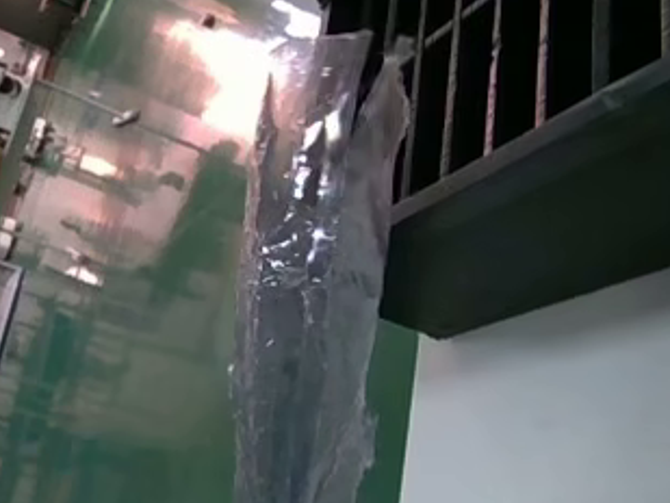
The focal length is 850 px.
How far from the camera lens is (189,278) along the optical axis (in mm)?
3734

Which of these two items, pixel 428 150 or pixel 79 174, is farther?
pixel 79 174

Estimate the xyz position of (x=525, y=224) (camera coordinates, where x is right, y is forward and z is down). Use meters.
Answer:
(0.107, 0.498, -0.015)

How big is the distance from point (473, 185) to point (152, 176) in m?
4.393

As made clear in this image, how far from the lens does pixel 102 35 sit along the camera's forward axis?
6966 millimetres

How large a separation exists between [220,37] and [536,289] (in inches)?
160.35

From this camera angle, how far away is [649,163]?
0.432m

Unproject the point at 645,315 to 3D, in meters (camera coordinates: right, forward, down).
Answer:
(0.184, 0.530, 0.039)

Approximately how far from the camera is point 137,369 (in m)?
3.925

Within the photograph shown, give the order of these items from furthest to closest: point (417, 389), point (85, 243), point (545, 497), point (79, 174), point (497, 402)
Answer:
point (79, 174) → point (85, 243) → point (417, 389) → point (497, 402) → point (545, 497)

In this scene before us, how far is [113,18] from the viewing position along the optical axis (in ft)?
22.212

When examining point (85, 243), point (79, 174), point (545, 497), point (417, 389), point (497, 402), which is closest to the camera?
point (545, 497)

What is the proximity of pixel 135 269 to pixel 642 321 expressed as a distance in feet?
13.339

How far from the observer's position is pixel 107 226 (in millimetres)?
5176

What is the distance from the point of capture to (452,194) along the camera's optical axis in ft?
1.557

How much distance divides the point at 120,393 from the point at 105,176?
2.074 meters

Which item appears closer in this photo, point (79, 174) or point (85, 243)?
point (85, 243)

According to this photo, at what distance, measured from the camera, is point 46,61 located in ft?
25.684

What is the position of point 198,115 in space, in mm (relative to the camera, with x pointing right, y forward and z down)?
(-703, 4350, -691)

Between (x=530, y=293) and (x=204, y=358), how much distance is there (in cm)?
284.0

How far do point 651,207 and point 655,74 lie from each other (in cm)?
10.6

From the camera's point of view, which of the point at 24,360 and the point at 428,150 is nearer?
the point at 428,150

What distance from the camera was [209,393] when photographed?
317.4 cm
